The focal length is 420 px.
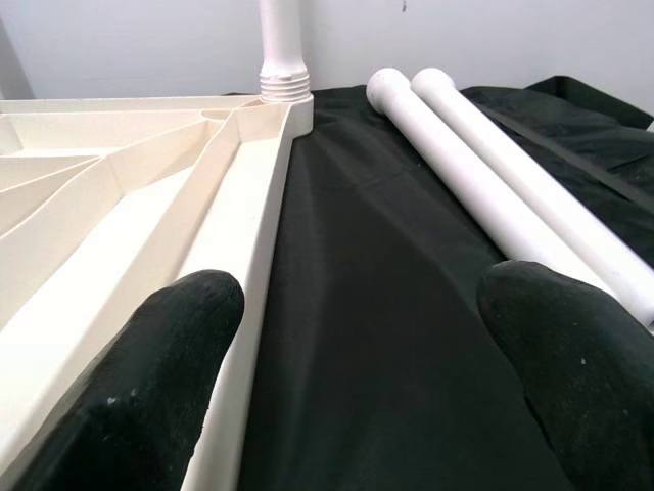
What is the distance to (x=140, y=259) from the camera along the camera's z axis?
184 mm

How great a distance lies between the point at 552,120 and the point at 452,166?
206 mm

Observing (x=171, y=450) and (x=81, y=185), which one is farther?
(x=81, y=185)

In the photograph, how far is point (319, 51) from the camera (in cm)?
49.5

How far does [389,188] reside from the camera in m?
0.294

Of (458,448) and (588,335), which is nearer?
(588,335)

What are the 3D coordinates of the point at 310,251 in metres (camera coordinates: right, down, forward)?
(-0.010, 0.006, 0.235)

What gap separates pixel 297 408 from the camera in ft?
0.507

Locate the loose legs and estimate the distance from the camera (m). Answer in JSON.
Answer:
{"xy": [491, 153], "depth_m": 0.307}

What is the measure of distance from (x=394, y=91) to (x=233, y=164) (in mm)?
183

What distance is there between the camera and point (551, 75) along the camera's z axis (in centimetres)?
52.7

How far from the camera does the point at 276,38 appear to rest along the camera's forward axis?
378 millimetres

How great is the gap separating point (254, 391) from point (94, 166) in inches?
7.80

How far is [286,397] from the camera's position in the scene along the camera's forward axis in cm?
15.9

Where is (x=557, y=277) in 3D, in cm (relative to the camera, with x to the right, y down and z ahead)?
(4.6, 0.8, 8.2)

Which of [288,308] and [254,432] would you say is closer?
[254,432]

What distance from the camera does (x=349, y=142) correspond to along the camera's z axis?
14.15 inches

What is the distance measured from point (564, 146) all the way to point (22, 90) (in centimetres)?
59.1
